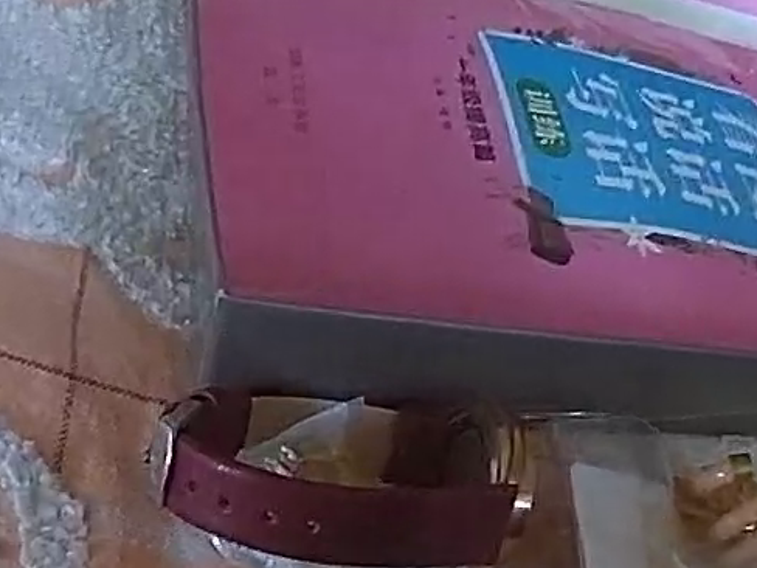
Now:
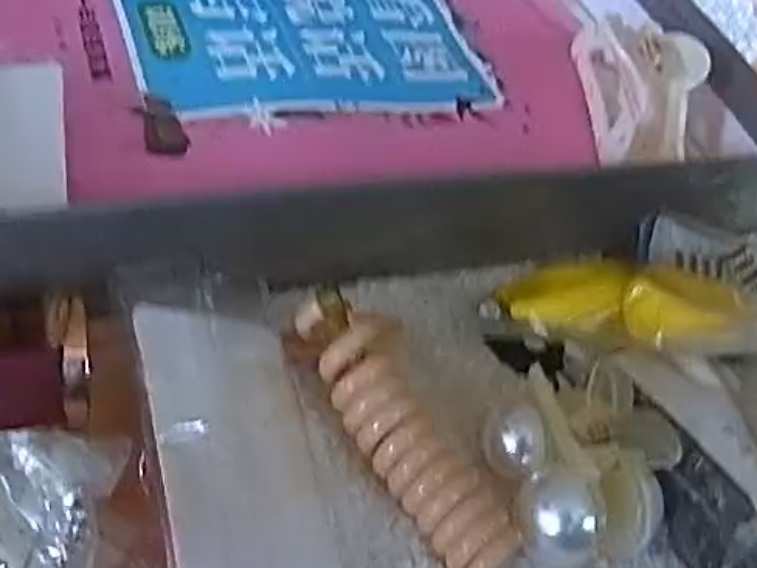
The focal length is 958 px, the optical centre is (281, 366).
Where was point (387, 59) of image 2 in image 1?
[741, 195]
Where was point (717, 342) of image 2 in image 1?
out of view
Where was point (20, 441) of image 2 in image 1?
out of view
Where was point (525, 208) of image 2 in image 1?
out of view
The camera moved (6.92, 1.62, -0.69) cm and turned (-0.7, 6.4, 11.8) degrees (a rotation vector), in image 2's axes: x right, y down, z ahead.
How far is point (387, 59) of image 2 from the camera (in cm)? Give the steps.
Same point in image 1: (741, 195)
Lens distortion: too large to triangulate
Depth ≈ 31.0 cm
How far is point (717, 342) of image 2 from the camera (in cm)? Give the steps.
Same point in image 1: out of view, so can't triangulate
Depth ≈ 21.8 cm
